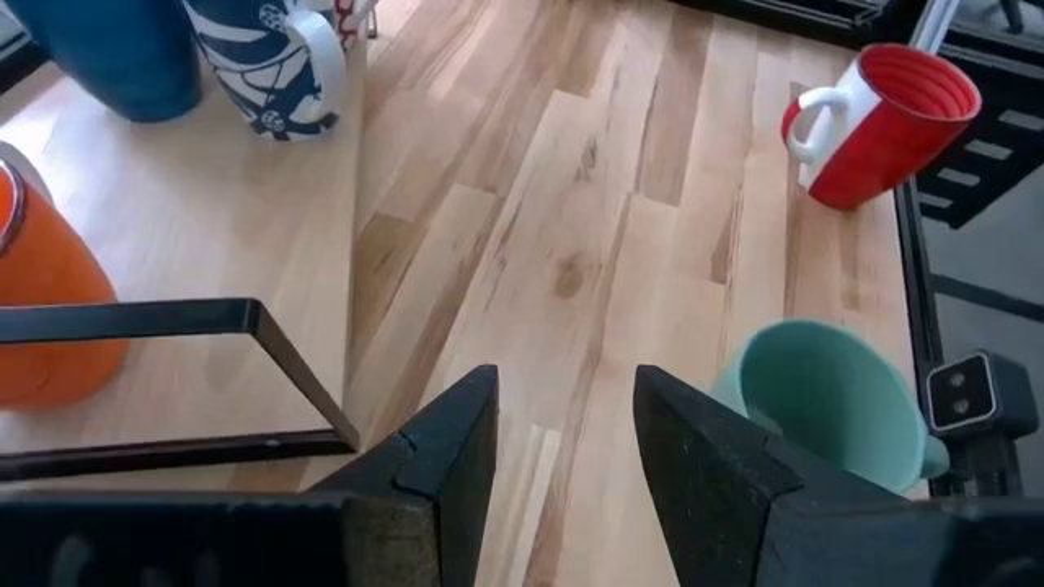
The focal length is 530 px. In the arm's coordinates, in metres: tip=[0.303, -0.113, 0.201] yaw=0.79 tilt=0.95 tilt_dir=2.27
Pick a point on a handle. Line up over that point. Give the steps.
Handle: at (310, 30)
Going straight down, the gripper lands at: (500, 553)
Error right in the image ≈ -0.117 m
Error up in the image ≈ 0.229 m
Image right, in the arm's axes = (cos(yaw), sin(yaw)) = (cos(0.79), sin(0.79)) = (0.704, 0.710)
Image up, in the arm's axes = (-sin(yaw), cos(yaw)) = (-0.710, 0.704)
Move = error right · image right + error up · image up = -0.117 · (0.704, 0.710) + 0.229 · (-0.710, 0.704) = (-0.245, 0.078) m
Goal = tip + move = (0.303, -0.113) + (-0.245, 0.078) = (0.058, -0.035) m
Distance to move = √((-0.245)² + 0.078²) = 0.257 m
Lined up before the move (within 0.02 m)? 0.257 ≥ 0.02, so no
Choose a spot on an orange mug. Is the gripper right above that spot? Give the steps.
Orange mug: at (53, 372)
Going straight down, the gripper lands at: (500, 553)
Error right in the image ≈ -0.207 m
Error up in the image ≈ 0.058 m
Image right, in the arm's axes = (cos(yaw), sin(yaw)) = (cos(0.79), sin(0.79)) = (0.704, 0.710)
Image up, in the arm's axes = (-sin(yaw), cos(yaw)) = (-0.710, 0.704)
Move = error right · image right + error up · image up = -0.207 · (0.704, 0.710) + 0.058 · (-0.710, 0.704) = (-0.187, -0.106) m
Goal = tip + move = (0.303, -0.113) + (-0.187, -0.106) = (0.116, -0.219) m
Distance to move = √((-0.187)² + (-0.106)²) = 0.215 m
Lined up (within 0.02 m)? 0.215 ≥ 0.02, so no
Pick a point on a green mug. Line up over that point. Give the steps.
Green mug: at (806, 380)
Going straight down, the gripper lands at: (500, 553)
Error right in the image ≈ 0.162 m
Error up in the image ≈ 0.078 m
Image right, in the arm's axes = (cos(yaw), sin(yaw)) = (cos(0.79), sin(0.79)) = (0.704, 0.710)
Image up, in the arm's axes = (-sin(yaw), cos(yaw)) = (-0.710, 0.704)
Move = error right · image right + error up · image up = 0.162 · (0.704, 0.710) + 0.078 · (-0.710, 0.704) = (0.059, 0.170) m
Goal = tip + move = (0.303, -0.113) + (0.059, 0.170) = (0.362, 0.057) m
Distance to move = √(0.059² + 0.170²) = 0.180 m
Lined up before the move (within 0.02 m)? 0.180 ≥ 0.02, so no
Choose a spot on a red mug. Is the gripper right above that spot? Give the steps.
Red mug: at (883, 121)
Going straight down, the gripper lands at: (500, 553)
Error right in the image ≈ 0.256 m
Error up in the image ≈ 0.264 m
Image right, in the arm's axes = (cos(yaw), sin(yaw)) = (cos(0.79), sin(0.79)) = (0.704, 0.710)
Image up, in the arm's axes = (-sin(yaw), cos(yaw)) = (-0.710, 0.704)
Move = error right · image right + error up · image up = 0.256 · (0.704, 0.710) + 0.264 · (-0.710, 0.704) = (-0.007, 0.368) m
Goal = tip + move = (0.303, -0.113) + (-0.007, 0.368) = (0.296, 0.255) m
Distance to move = √((-0.007)² + 0.368²) = 0.368 m
Lined up (within 0.02 m)? 0.368 ≥ 0.02, so no
